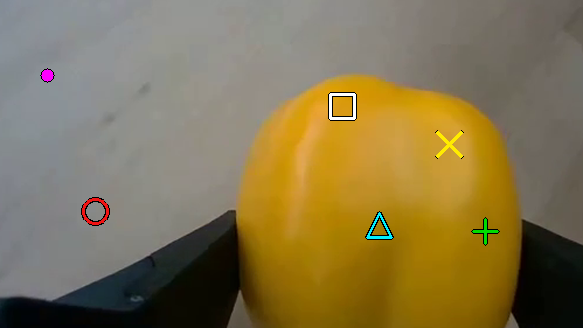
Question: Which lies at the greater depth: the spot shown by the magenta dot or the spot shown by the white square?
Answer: the spot shown by the magenta dot

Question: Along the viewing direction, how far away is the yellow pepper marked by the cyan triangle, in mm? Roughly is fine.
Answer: 76 mm

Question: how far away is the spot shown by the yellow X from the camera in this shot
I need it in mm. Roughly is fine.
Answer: 80 mm

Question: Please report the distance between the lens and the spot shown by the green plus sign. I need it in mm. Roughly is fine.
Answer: 75 mm

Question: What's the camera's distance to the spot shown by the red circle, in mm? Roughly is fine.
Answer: 140 mm

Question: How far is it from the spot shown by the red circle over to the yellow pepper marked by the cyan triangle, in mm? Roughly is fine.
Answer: 108 mm

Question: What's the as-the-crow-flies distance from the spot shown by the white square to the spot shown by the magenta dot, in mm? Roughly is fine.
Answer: 121 mm

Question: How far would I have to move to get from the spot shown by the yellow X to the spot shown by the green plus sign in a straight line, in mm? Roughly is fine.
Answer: 20 mm

